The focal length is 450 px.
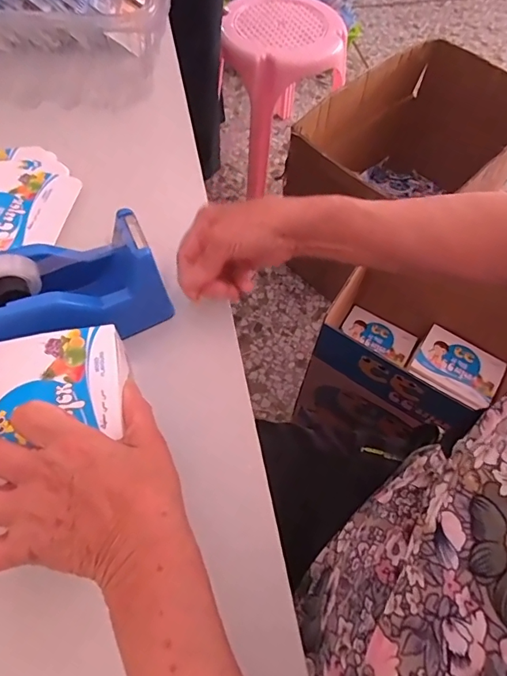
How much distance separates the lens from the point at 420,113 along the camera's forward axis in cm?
117.6

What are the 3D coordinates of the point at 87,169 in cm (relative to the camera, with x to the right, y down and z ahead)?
(-21.6, -22.0, 57.3)

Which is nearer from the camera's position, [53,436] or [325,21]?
[53,436]

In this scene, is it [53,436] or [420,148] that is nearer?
[53,436]

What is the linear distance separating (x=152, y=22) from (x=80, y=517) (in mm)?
485

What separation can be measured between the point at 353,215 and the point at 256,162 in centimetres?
97.1

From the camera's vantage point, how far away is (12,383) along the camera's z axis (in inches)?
12.77

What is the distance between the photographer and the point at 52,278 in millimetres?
376

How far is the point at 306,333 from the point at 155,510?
91.9cm

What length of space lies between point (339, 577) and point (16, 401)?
0.265 meters

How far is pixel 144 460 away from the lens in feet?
0.933

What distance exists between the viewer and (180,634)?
22.8cm

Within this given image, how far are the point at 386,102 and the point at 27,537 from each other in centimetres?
127.5

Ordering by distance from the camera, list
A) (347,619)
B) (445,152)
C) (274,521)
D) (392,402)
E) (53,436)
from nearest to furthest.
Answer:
1. (53,436)
2. (347,619)
3. (274,521)
4. (392,402)
5. (445,152)

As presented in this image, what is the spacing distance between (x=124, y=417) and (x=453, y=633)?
8.94 inches

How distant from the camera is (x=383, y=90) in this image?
3.712 ft

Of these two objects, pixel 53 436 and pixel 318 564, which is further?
pixel 318 564

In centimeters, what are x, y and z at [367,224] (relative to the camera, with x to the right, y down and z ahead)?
(9.3, -9.4, 36.0)

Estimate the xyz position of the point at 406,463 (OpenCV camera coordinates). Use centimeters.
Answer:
(13.8, 11.2, 41.5)

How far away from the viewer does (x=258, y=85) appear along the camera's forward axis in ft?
3.459

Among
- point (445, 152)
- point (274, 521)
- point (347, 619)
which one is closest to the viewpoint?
point (347, 619)

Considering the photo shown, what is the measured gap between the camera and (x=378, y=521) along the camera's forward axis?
14.08 inches

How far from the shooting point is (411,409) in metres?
0.674
